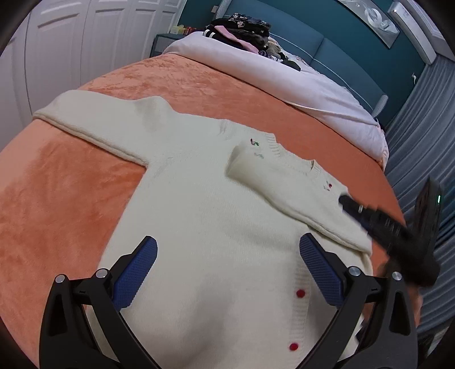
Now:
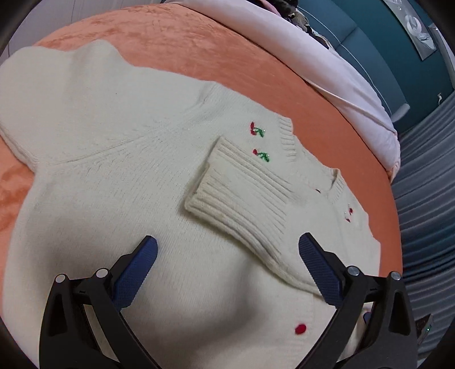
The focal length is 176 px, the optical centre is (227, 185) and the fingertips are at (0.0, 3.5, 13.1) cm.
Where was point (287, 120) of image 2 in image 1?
[271, 135]
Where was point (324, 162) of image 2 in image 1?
[303, 157]
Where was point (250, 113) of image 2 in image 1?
[249, 134]
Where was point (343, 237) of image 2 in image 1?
[324, 199]
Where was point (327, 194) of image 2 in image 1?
[307, 174]
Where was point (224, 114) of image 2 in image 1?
[235, 136]
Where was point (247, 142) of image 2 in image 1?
[250, 149]
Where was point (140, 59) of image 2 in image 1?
[177, 107]
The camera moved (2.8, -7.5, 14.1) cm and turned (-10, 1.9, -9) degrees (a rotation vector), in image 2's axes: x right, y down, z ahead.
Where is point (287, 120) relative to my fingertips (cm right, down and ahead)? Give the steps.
Match in image 1: (271, 135)
Lens distortion: too large to triangulate
Estimated depth ≈ 23.0 cm
Right of the camera ≈ 8.6 cm
Down from the camera ≈ -9.3 cm
Offset = (right, down, depth) - fingertips = (8.6, -9.3, 23.0) - (0.0, 3.5, 13.1) = (8.6, -12.8, 9.9) cm
Between the fingers? no
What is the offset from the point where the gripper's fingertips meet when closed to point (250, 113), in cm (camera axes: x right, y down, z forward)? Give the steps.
Match in image 1: (249, 134)
Lens distortion: too large to triangulate
Estimated depth ≈ 19.8 cm
Right of the camera ≈ 2.8 cm
Down from the camera ≈ -8.6 cm
Offset = (right, down, depth) - fingertips = (2.8, -8.6, 19.8) - (0.0, 3.5, 13.1) = (2.8, -12.1, 6.7) cm
Between the fingers? no
